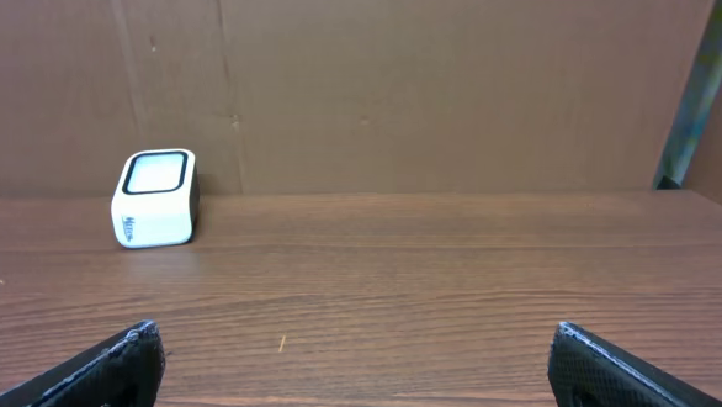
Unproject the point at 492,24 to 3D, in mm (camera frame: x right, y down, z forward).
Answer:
(183, -251, 555)

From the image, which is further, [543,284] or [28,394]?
[543,284]

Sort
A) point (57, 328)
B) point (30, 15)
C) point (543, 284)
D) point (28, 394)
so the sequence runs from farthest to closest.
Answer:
point (30, 15) → point (543, 284) → point (57, 328) → point (28, 394)

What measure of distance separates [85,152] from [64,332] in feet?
1.178

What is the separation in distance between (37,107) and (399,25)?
54.9cm

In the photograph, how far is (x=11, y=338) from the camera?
0.352 metres

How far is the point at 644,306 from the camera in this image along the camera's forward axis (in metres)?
0.402

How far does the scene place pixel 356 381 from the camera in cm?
31.6

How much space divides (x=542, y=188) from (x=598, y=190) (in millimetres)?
95

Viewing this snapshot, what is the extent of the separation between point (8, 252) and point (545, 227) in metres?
0.691

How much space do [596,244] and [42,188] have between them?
0.831 m

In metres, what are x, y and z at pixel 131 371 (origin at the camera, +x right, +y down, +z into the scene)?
(-0.048, 0.035, 0.082)

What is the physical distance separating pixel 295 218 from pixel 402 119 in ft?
0.723

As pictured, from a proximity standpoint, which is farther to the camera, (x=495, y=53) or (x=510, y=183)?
(x=510, y=183)

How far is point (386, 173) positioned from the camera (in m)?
0.644

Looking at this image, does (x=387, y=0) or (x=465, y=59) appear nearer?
(x=387, y=0)

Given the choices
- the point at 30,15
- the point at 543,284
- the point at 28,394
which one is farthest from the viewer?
the point at 30,15

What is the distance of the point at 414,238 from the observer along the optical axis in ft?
1.704

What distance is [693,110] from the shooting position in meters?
0.626

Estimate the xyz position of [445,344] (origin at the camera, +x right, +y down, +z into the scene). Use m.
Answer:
(0.074, 0.123, 0.353)

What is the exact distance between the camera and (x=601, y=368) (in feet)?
0.251

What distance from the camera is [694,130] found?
2.103 ft

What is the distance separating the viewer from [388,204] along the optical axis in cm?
61.4
